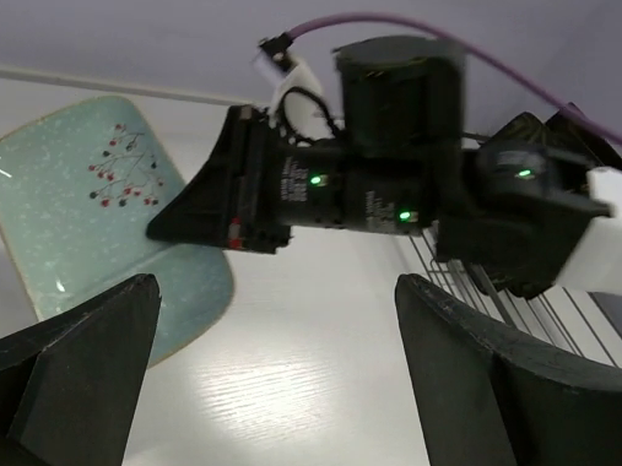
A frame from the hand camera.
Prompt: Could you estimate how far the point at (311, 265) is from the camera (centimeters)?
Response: I'd say 58.2 centimeters.

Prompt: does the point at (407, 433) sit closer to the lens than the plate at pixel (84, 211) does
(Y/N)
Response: N

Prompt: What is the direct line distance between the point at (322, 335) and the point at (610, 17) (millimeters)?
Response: The distance is about 754 millimeters.

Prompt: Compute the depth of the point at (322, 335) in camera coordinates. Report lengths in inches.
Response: I'd estimate 20.6 inches.

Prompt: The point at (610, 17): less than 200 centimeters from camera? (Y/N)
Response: Y

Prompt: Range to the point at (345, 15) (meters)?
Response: Around 0.711 meters.

